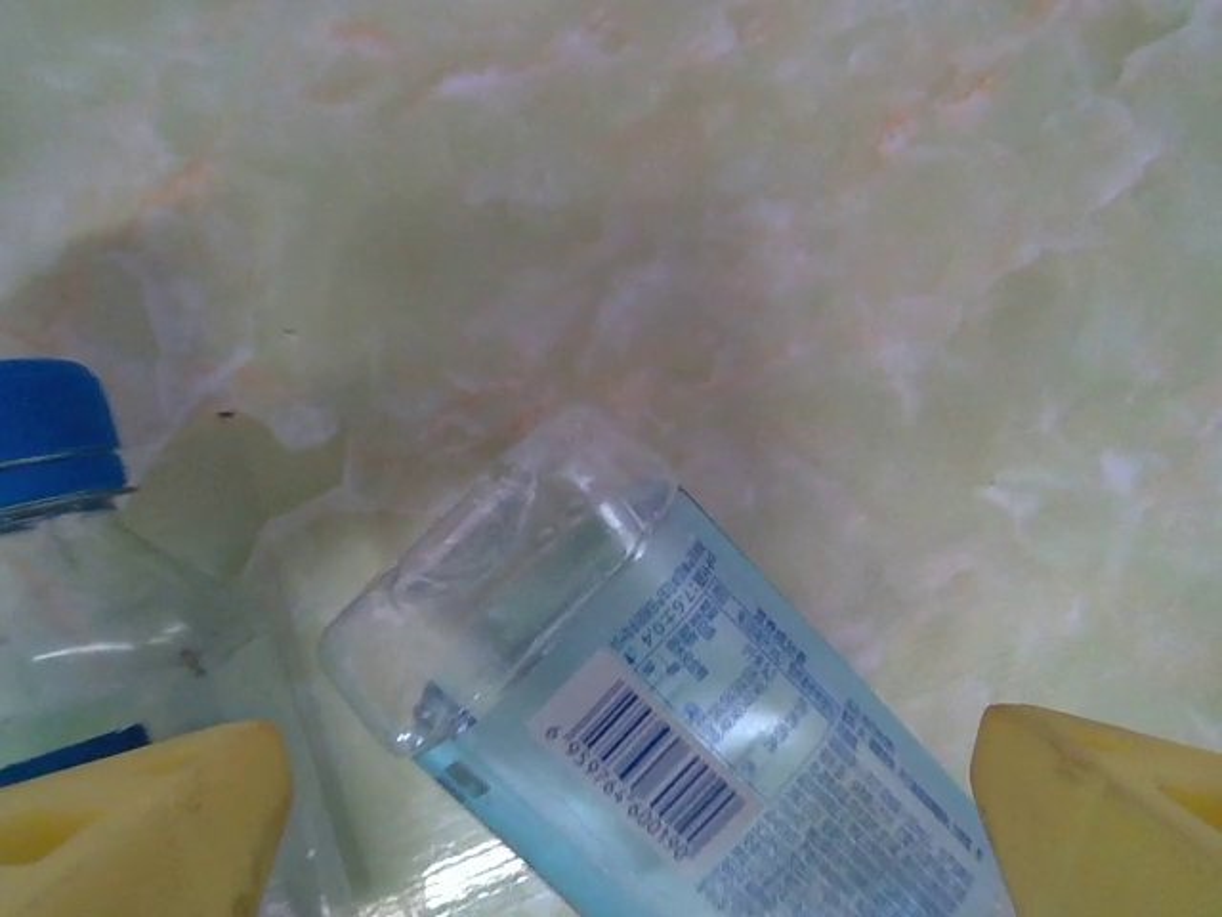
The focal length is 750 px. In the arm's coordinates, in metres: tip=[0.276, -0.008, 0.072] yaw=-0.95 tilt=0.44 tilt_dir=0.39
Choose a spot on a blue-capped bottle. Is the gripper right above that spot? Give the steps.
Blue-capped bottle: pixel (58, 497)
Where the gripper would land: (625, 733)
Gap right in the image ≈ -0.081 m
Gap up in the image ≈ 0.032 m
Image right, in the arm's axes = (cos(yaw), sin(yaw)) = (cos(-0.95), sin(-0.95)) = (0.582, -0.813)
Image up, in the arm's axes = (-sin(yaw), cos(yaw)) = (0.813, 0.582)
Move = gap right · image right + gap up · image up = -0.081 · (0.582, -0.813) + 0.032 · (0.813, 0.582) = (-0.021, 0.084) m
Goal = tip + move = (0.276, -0.008) + (-0.021, 0.084) = (0.255, 0.076) m
Distance to move = √((-0.021)² + 0.084²) = 0.087 m
Lined up (within 0.02 m)? 0.087 ≥ 0.02, so no
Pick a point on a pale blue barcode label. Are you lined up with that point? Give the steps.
Pale blue barcode label: pixel (652, 705)
Where the gripper would land: (625, 733)
Gap right in the image ≈ 0.004 m
Gap up in the image ≈ 0.003 m
Image right, in the arm's axes = (cos(yaw), sin(yaw)) = (cos(-0.95), sin(-0.95)) = (0.582, -0.813)
Image up, in the arm's axes = (-sin(yaw), cos(yaw)) = (0.813, 0.582)
Move = gap right · image right + gap up · image up = 0.004 · (0.582, -0.813) + 0.003 · (0.813, 0.582) = (0.005, -0.002) m
Goal = tip + move = (0.276, -0.008) + (0.005, -0.002) = (0.281, -0.010) m
Distance to move = √(0.005² + (-0.002)²) = 0.005 m
Lined up (within 0.02 m)? 0.005 < 0.02, so yes
